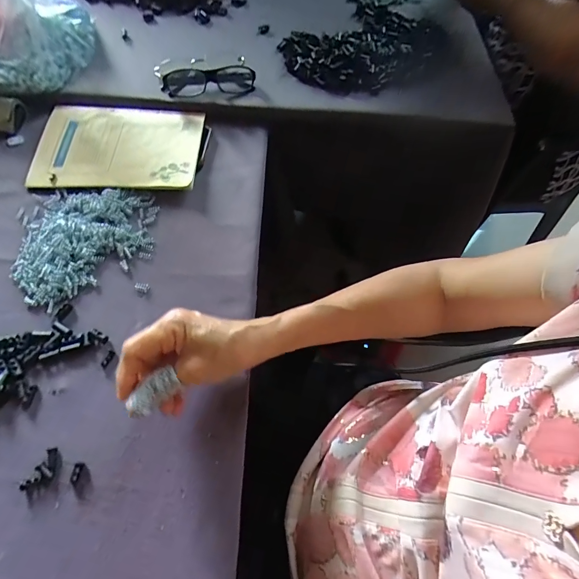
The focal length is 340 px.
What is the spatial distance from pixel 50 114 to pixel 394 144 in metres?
0.501

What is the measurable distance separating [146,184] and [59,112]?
20.0cm

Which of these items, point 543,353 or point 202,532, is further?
point 202,532

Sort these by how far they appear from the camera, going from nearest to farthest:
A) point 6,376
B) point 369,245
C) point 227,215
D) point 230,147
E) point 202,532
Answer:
point 202,532 → point 6,376 → point 227,215 → point 230,147 → point 369,245

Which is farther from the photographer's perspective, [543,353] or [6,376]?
[6,376]

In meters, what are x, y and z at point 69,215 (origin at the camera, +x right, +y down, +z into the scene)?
(-0.259, -0.087, 0.405)

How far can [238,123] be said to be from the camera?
0.504 metres

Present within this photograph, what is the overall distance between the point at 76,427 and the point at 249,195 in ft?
1.014

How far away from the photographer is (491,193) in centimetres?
61.0

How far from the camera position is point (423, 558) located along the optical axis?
222 mm

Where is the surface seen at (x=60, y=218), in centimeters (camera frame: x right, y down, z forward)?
(-26.7, -8.3, 40.0)

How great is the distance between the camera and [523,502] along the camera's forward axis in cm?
19.2

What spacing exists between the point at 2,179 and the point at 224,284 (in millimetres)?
325

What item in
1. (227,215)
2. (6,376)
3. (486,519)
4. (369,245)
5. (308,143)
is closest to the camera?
(486,519)

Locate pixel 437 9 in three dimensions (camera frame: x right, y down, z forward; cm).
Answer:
(27.5, -52.2, 64.0)

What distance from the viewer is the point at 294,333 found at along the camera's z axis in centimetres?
30.1

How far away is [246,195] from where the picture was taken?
437 mm

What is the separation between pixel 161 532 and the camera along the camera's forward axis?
0.276 metres

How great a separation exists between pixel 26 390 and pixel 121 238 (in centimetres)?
17.9

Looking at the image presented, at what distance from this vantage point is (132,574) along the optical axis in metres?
0.262

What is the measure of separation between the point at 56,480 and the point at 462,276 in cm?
40.6

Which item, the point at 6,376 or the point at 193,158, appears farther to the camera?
the point at 193,158

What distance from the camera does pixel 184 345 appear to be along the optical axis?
0.263 m
